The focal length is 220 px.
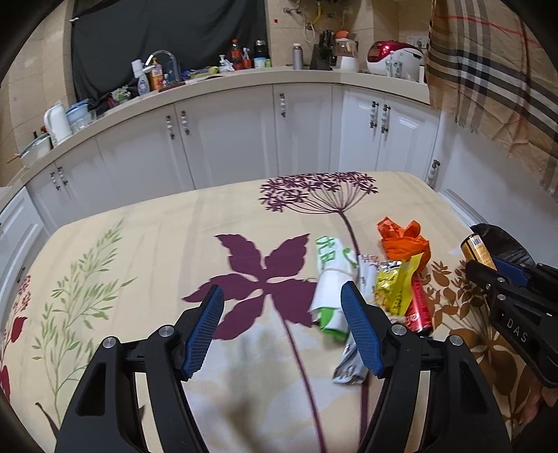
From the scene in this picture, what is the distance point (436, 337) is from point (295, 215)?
7.57 inches

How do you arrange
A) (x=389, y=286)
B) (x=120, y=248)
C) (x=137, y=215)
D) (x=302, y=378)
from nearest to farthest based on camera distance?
(x=302, y=378), (x=389, y=286), (x=120, y=248), (x=137, y=215)

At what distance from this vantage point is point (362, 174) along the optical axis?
0.310m

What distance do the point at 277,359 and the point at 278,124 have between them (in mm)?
988

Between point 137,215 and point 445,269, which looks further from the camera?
point 137,215

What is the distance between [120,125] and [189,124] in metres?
0.343

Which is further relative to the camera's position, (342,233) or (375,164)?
(375,164)

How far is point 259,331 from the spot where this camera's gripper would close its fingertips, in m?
0.043

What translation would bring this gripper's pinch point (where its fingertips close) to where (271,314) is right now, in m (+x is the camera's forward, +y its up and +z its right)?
(0.026, -0.027, -0.008)

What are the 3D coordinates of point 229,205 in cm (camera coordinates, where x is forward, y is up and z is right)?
(26.7, 3.6, -6.7)

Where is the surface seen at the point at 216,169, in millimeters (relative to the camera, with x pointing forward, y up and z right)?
(981, 313, -319)

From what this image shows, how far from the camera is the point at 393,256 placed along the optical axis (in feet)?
0.540

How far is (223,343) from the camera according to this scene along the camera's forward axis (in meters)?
0.139

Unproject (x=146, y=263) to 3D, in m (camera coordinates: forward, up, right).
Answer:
(0.199, -0.032, -0.148)

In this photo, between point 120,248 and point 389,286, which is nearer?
point 389,286

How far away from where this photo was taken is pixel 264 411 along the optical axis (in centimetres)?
10.1

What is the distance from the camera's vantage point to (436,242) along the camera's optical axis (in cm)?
19.5

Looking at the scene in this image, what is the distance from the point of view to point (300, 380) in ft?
0.384

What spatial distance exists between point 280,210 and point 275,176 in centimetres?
90.1

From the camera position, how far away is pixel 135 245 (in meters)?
0.221

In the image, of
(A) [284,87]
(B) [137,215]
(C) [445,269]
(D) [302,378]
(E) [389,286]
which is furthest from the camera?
(A) [284,87]

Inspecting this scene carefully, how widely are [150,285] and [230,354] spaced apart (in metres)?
0.109

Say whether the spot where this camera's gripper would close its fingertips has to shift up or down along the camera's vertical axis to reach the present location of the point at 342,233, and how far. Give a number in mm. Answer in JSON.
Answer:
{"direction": "up", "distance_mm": 35}

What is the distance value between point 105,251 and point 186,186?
2.765ft

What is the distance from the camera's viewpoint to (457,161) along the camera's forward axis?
0.430 metres

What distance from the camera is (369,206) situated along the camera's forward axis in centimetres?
24.8

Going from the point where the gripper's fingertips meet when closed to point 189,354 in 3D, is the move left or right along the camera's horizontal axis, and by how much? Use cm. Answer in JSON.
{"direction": "left", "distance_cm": 3.4}
